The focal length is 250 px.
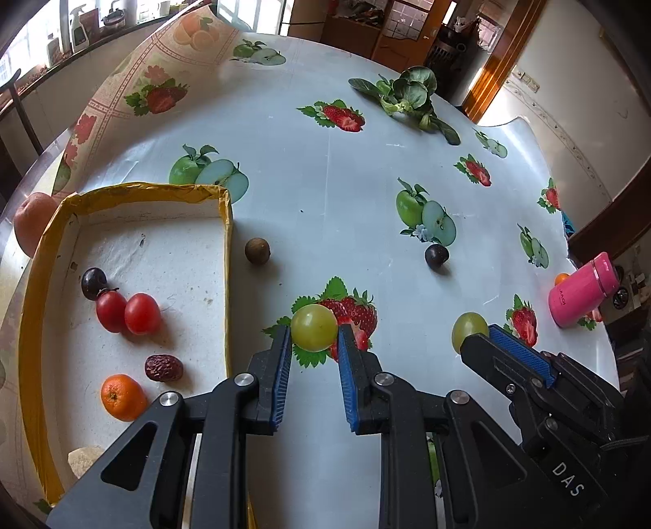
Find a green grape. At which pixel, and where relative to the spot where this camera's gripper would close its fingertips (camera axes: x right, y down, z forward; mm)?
(314, 327), offset (1, -7, -18)

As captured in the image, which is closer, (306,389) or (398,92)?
(306,389)

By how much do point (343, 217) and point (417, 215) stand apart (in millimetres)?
94

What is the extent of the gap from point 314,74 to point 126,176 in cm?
30.9

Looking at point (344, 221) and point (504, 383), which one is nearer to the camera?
point (504, 383)

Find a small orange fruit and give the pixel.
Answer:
(561, 279)

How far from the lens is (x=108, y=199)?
0.559 ft

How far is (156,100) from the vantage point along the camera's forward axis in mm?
237

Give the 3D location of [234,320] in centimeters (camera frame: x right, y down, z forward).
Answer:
(-6.1, 4.2, 18.5)

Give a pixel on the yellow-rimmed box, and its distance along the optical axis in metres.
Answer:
[226, 260], 0.161 metres

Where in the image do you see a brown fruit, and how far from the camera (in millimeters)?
(257, 250), 195 millimeters

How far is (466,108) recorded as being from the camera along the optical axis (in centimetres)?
153.3

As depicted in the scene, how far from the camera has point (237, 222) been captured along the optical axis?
22.3cm

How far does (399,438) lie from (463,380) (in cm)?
19.7

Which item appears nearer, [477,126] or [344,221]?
[344,221]

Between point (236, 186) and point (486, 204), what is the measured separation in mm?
355

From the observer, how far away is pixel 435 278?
9.55 inches

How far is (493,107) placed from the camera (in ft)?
4.186

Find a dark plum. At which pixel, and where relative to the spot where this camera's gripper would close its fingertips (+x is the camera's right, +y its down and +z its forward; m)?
(436, 256), offset (0.128, -0.046, 0.105)

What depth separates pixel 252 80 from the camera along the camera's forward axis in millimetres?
277

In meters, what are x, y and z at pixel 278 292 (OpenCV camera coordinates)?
(-0.028, 0.021, 0.203)

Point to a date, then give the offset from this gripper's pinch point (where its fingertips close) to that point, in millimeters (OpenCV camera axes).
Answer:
[163, 368], offset (-102, 35, 9)

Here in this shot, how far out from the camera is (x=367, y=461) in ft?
0.486
